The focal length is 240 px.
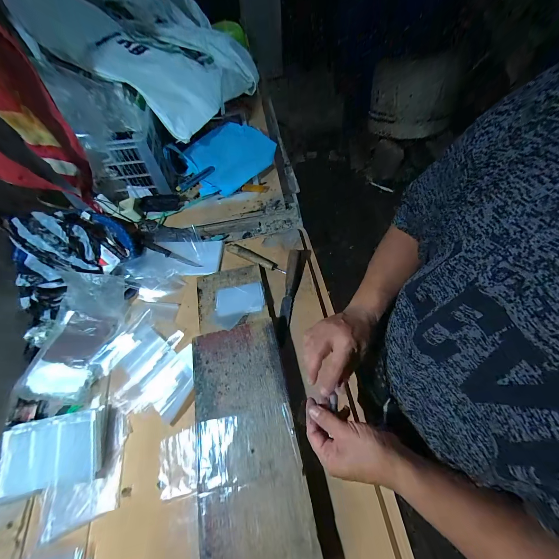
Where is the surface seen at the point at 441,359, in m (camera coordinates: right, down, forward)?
(0.185, 0.092, 0.278)

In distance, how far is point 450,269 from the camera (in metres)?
0.258

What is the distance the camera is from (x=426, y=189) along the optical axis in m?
0.345

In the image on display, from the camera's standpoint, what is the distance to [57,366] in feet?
1.749

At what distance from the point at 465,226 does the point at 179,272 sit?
608 millimetres

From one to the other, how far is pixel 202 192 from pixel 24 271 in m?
0.466

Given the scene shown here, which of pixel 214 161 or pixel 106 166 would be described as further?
pixel 214 161

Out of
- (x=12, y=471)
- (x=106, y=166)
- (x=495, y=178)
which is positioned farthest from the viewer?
(x=106, y=166)

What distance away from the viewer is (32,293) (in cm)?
55.4

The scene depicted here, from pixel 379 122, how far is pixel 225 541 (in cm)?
178.1

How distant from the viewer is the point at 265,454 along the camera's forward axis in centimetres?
41.0

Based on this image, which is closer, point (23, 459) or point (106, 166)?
point (23, 459)

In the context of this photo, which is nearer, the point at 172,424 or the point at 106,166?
the point at 172,424

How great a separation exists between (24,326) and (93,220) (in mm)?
293

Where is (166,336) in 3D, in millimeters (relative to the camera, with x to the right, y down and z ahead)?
(-273, 137, 584)

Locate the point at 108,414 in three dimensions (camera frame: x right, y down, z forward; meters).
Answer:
(-0.360, 0.284, 0.511)

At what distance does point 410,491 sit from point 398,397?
0.331 ft

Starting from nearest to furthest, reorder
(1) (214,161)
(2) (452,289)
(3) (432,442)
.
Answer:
(2) (452,289), (3) (432,442), (1) (214,161)

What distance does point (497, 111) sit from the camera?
0.230 meters

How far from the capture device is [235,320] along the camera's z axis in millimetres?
554

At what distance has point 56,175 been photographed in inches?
20.92

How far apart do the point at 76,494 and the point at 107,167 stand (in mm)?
712

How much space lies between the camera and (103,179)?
2.155ft
